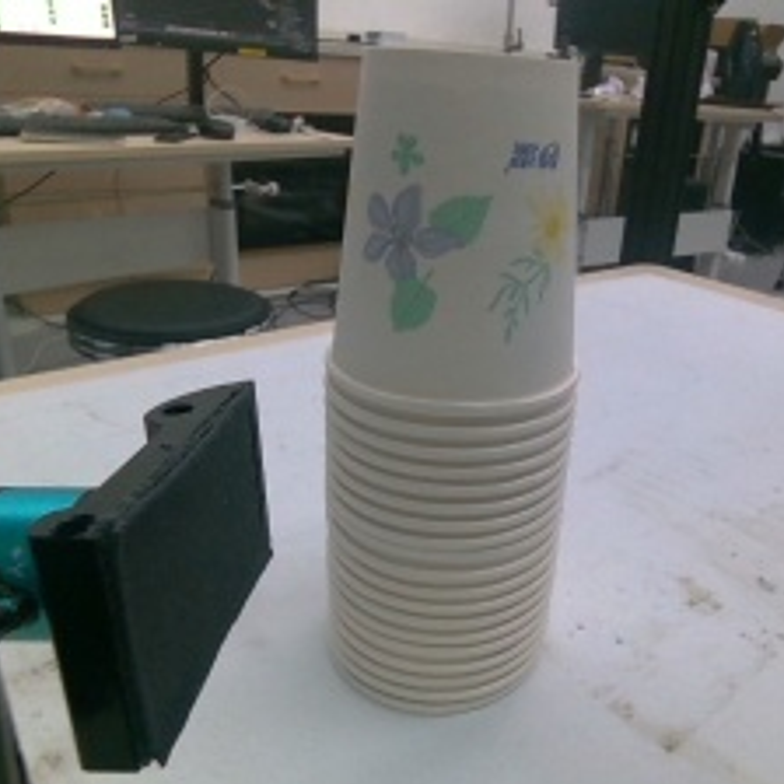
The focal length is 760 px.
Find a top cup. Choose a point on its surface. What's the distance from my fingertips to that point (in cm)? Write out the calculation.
Where the fingertips would meet: pixel (544, 469), depth ≈ 11.4 cm
Top cup: pixel (460, 211), depth ≈ 17.3 cm
Forward = object depth − fingertip depth = 17.3 − 11.4 = 5.9 cm
Right of the fingertips ≈ -1.4 cm
Down from the fingertips ≈ -5.5 cm
Total distance = √(forward² + right² + down²) = √(5.9² + (-1.4)² + (-5.5)²) = 8.2 cm
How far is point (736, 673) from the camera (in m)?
0.252
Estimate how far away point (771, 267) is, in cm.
346.9
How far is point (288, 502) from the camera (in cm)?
32.8
